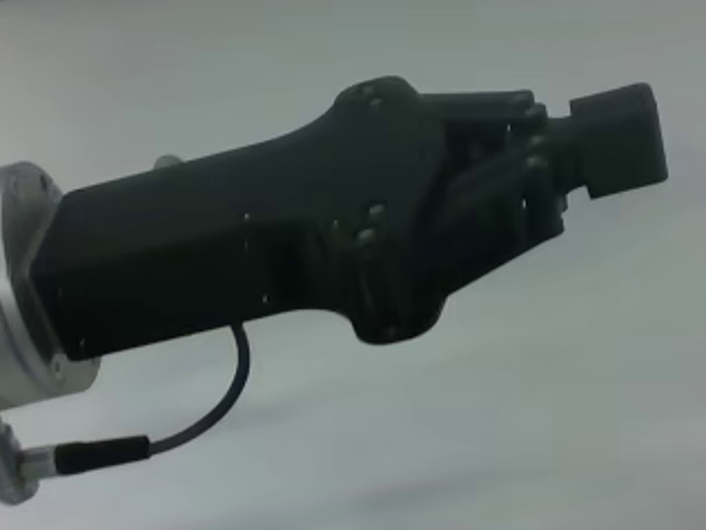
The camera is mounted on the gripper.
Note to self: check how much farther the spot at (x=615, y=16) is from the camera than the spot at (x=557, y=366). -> 11.1 cm farther.
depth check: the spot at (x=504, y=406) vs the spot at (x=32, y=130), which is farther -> The spot at (x=32, y=130), it's more distant.
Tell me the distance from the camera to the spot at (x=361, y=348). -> 42.4 cm from the camera.
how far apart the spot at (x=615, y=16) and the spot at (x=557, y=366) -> roughly 17.1 cm
